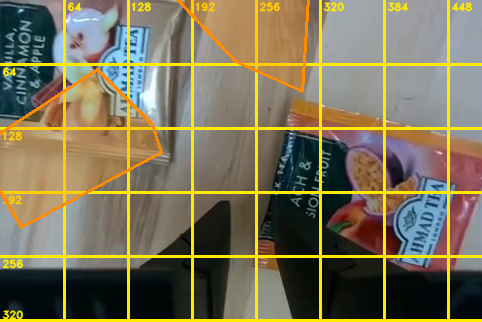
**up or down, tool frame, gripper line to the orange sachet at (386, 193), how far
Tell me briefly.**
Estimate: 0.009 m up.

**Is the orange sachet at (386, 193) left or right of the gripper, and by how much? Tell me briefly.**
About 0.048 m right, I think.

